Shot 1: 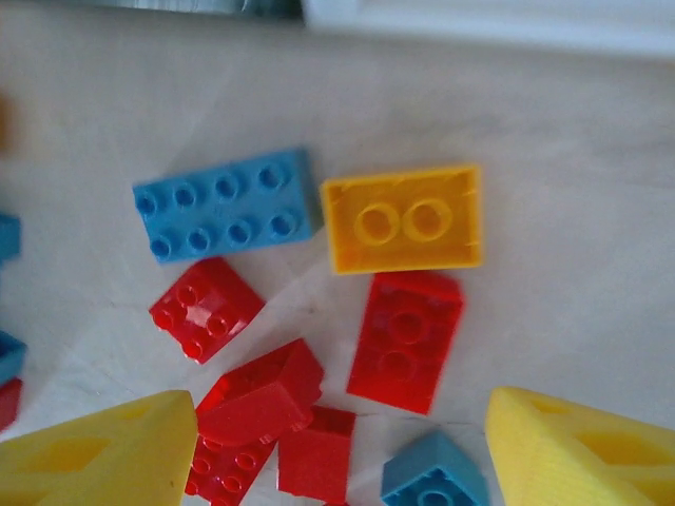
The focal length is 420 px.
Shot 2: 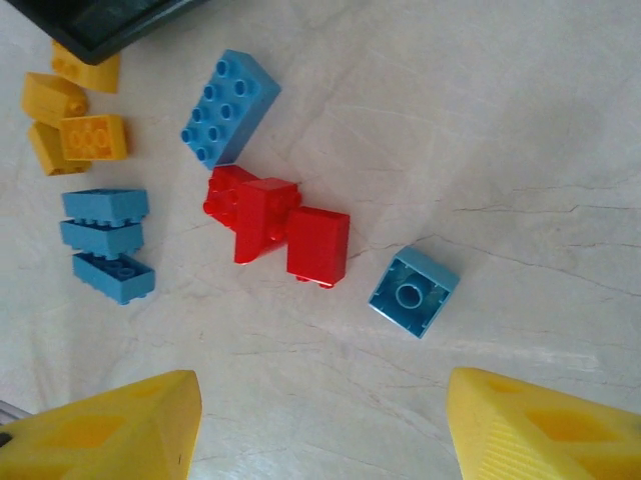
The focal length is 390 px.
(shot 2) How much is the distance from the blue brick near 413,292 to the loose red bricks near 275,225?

The straight-line distance between the blue brick near 413,292 and the loose red bricks near 275,225 is 8.2 cm.

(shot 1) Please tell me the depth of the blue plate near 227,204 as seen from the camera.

The range from the camera to the blue plate near 227,204 is 14.4 cm.

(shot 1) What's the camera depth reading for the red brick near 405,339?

The camera's distance to the red brick near 405,339 comes out to 14.3 cm.

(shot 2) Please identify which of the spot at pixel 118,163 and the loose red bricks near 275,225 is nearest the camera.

For the spot at pixel 118,163 versus the loose red bricks near 275,225, closer to the camera is the loose red bricks near 275,225.

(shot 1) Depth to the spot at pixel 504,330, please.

The spot at pixel 504,330 has a depth from the camera of 15.9 cm.

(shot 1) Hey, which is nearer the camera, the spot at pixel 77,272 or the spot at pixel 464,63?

Weighing the spot at pixel 77,272 against the spot at pixel 464,63 for camera distance, the nearer is the spot at pixel 464,63.

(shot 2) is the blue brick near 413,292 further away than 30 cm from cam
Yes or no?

No.

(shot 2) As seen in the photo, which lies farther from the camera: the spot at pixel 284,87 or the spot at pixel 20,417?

Of the spot at pixel 284,87 and the spot at pixel 20,417, the one farther from the camera is the spot at pixel 20,417.

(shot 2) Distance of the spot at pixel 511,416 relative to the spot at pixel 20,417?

The direct distance between the spot at pixel 20,417 and the spot at pixel 511,416 works out to 70.0 cm.

